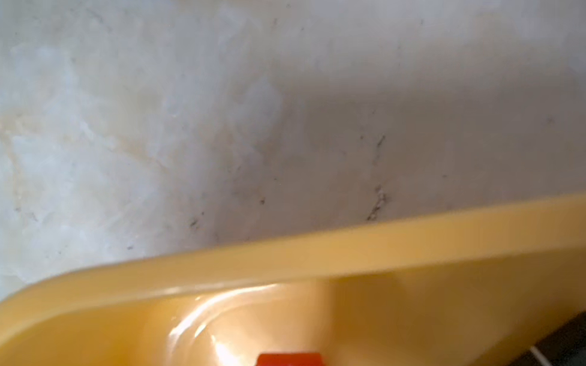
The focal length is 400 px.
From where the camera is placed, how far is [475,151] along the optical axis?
0.365 ft

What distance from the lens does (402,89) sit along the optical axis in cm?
11.4

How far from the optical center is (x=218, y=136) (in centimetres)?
12.1

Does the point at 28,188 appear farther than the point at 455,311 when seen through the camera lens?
Yes

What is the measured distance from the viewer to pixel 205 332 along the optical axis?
11.9 centimetres

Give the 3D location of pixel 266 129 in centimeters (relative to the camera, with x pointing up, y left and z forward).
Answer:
(1.4, 0.8, 11.9)

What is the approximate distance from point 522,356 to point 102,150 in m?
0.135

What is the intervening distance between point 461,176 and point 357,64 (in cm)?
4.0

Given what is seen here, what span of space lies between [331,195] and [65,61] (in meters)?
0.091

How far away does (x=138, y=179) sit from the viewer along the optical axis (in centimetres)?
12.5

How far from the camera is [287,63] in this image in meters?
0.118

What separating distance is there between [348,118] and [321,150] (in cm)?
1.1

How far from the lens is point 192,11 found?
0.122 metres

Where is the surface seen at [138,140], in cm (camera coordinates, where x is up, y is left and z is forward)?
(1.2, 4.8, 12.5)

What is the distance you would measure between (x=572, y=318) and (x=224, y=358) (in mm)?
97

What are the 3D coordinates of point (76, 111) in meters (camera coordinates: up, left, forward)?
(0.020, 0.068, 0.128)

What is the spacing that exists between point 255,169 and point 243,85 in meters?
0.023

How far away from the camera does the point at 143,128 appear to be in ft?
0.409

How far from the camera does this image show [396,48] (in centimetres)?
11.4
